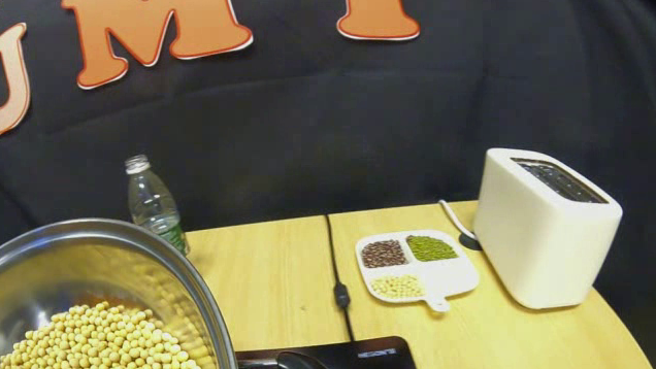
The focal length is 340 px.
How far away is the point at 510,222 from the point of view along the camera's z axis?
0.358 m

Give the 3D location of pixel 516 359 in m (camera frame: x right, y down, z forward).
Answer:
(0.201, 0.178, 0.250)

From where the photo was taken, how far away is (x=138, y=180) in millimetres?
377

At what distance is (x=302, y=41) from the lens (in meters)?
0.532

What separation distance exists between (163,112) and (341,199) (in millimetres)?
404

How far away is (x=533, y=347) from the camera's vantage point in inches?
10.20

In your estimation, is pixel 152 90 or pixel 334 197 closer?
pixel 152 90

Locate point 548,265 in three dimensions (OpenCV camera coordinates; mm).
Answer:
(239, 77, 287)

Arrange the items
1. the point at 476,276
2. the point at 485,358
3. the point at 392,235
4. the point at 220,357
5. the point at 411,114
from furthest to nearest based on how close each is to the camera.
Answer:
the point at 411,114
the point at 392,235
the point at 476,276
the point at 485,358
the point at 220,357

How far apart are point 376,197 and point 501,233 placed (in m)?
0.337

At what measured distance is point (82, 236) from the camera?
0.533 feet

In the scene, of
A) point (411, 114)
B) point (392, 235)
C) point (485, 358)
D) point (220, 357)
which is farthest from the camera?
point (411, 114)

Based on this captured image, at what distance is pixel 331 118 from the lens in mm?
605

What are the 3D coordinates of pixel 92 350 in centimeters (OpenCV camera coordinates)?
(-14.8, 11.2, 14.4)

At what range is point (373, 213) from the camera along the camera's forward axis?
0.603 metres

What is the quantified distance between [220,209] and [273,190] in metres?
0.126

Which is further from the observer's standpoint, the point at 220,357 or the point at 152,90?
the point at 152,90

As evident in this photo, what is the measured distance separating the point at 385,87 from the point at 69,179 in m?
0.692

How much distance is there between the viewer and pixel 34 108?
48.4 cm

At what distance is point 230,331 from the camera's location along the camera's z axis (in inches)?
13.82

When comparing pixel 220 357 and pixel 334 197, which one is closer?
pixel 220 357

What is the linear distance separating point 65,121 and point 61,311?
55.5 cm

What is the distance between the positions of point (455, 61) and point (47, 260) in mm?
679
